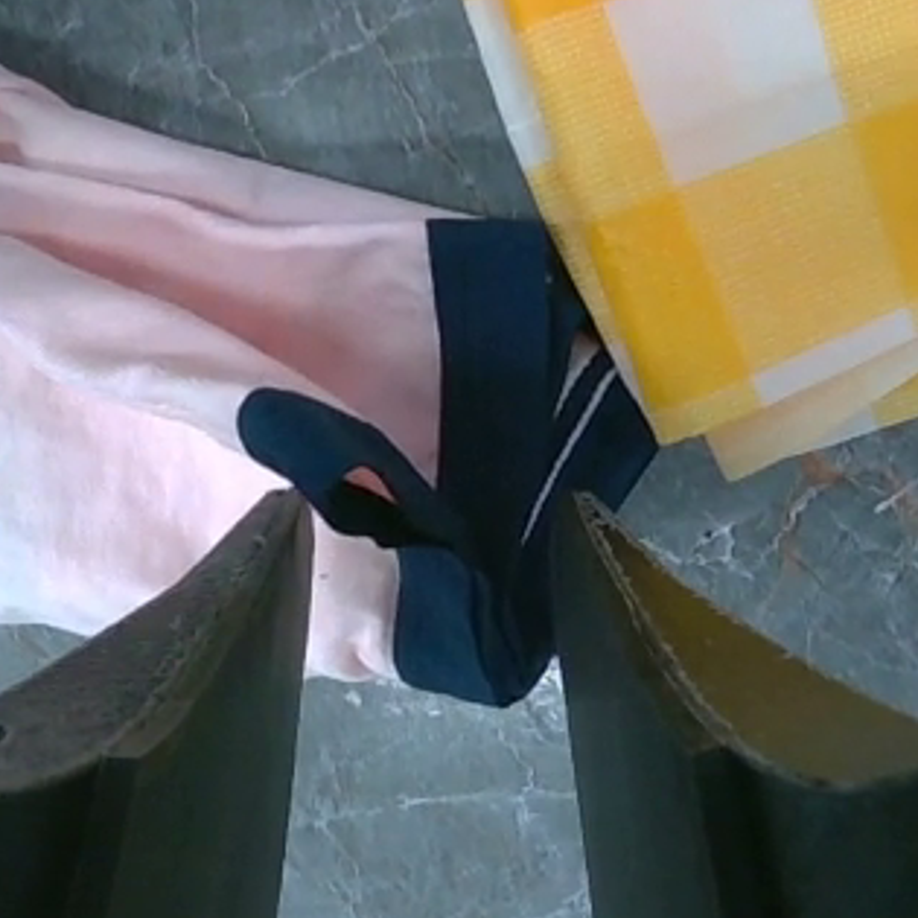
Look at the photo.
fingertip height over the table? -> 32 mm
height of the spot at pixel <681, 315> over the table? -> 17 mm
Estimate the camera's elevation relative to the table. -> 165 mm
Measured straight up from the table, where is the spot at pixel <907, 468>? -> 0 mm
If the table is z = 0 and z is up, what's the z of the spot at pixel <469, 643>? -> 29 mm
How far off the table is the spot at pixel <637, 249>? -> 16 mm
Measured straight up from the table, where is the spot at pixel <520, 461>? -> 18 mm
